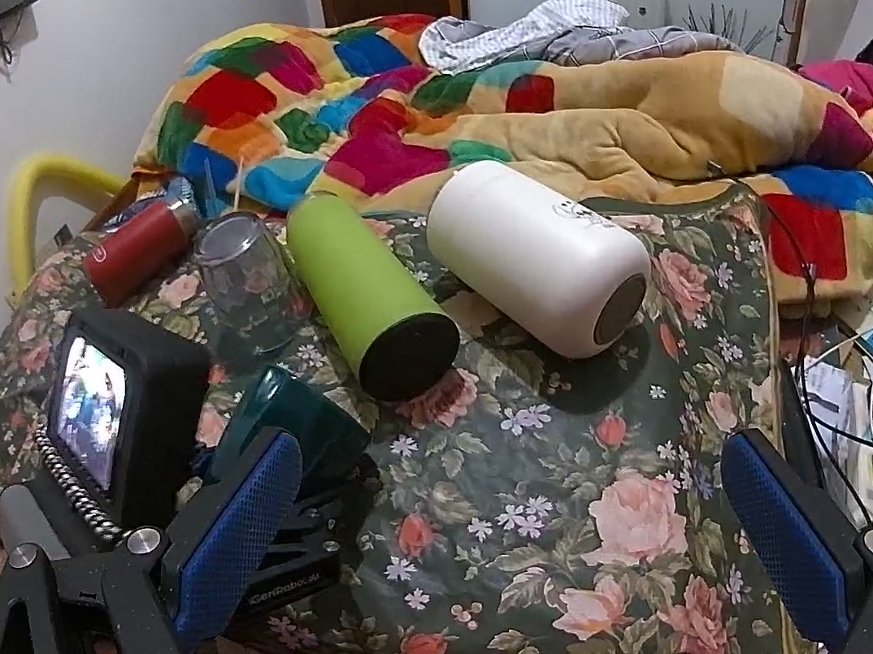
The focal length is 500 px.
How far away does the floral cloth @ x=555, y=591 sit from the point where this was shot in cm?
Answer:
21.5 centimetres
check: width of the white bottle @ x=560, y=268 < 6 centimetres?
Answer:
no
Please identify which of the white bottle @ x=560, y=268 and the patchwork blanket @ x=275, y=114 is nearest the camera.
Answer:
the white bottle
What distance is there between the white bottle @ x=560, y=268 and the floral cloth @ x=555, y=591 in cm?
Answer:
16.7 centimetres
